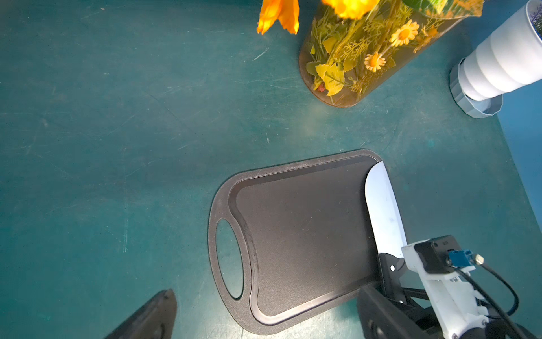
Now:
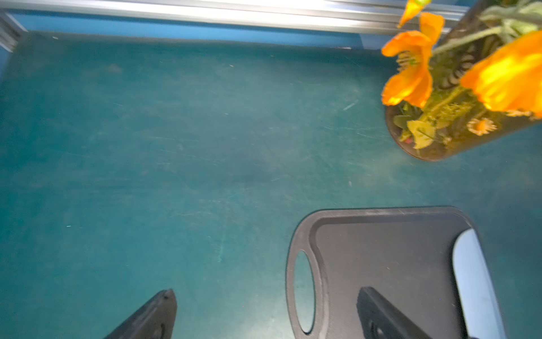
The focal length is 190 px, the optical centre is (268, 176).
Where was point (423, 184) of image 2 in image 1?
[339, 130]
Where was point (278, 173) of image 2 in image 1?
[186, 140]
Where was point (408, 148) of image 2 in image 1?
[322, 96]
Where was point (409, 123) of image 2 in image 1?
[317, 68]
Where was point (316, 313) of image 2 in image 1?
[245, 277]
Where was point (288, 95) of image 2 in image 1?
[187, 45]
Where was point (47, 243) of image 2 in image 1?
out of view
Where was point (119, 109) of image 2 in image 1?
out of view
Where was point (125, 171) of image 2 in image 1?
out of view
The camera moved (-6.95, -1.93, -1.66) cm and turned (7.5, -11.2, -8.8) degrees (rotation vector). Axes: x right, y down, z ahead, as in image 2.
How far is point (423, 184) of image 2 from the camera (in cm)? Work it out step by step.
Same point in image 1: (339, 130)
Lens distortion: small
Corrected for the turn = (339, 130) rotated by (-7.5, 11.2, 8.8) degrees = (388, 168)
Disparity in x = 388 - 423 = -35 px
Pixels from centre = 388 - 268 = 120 px
Depth = (focal length * move right - pixels from centre * move ahead) / disparity = (190 * (-6.95) - 120 * (-1.66)) / (-35) = (-1320.5 - (-199.2)) / (-35) = -1121.3 / (-35) = 32.0 cm
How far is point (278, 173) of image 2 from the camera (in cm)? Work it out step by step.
Same point in image 1: (186, 140)
Lens distortion: small
Corrected for the turn = (186, 140) rotated by (-7.5, 11.2, 8.8) degrees = (232, 158)
Disparity in x = 232 - 278 = -46 px
Pixels from centre = 232 - 268 = -36 px
Depth = (focal length * move right - pixels from centre * move ahead) / disparity = (190 * (-6.95) - (-36) * (-1.66)) / (-46) = (-1320.5 - 59.76) / (-46) = -1380.26 / (-46) = 30.0 cm
